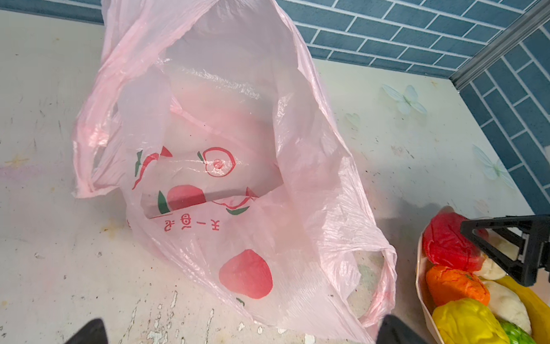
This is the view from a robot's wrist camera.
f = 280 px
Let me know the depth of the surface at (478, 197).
63.1 cm.

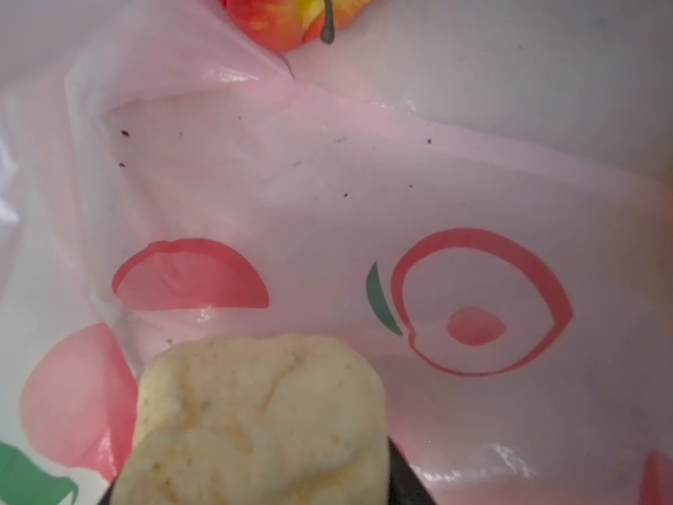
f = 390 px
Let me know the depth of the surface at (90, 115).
15.3 cm.

